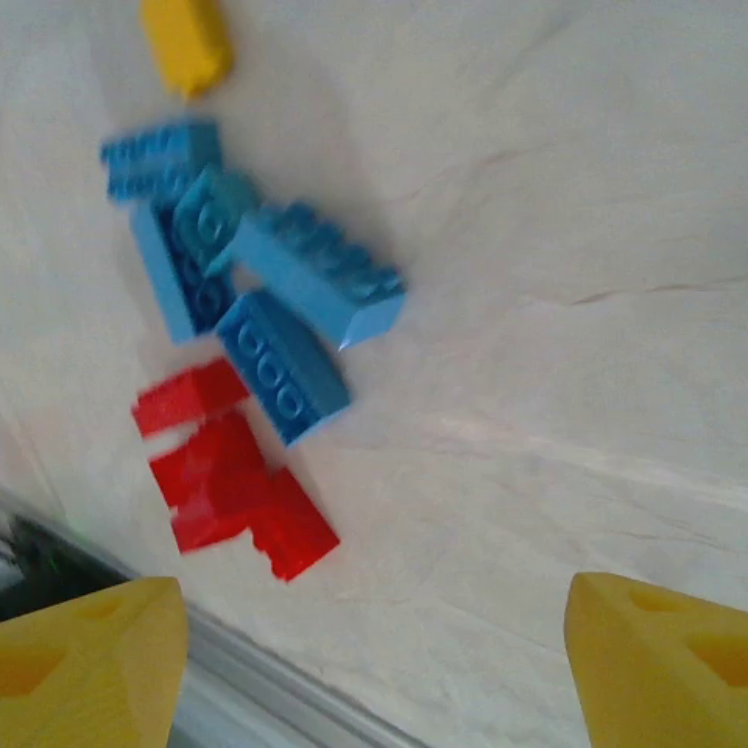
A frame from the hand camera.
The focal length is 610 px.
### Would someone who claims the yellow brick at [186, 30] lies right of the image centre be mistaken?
Yes.

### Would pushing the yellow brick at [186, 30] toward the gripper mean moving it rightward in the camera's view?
Yes.

